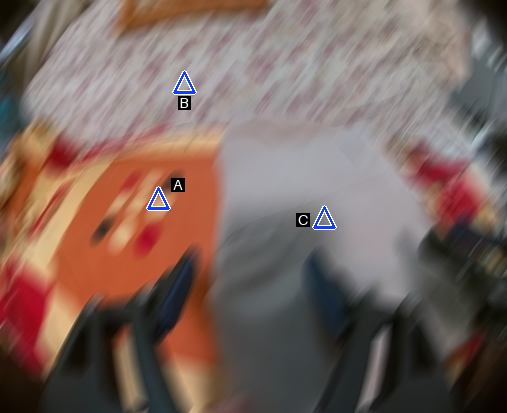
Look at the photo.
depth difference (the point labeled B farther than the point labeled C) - 20.7 centimeters
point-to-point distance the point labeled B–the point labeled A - 28.1 centimeters
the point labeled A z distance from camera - 25.2 centimeters
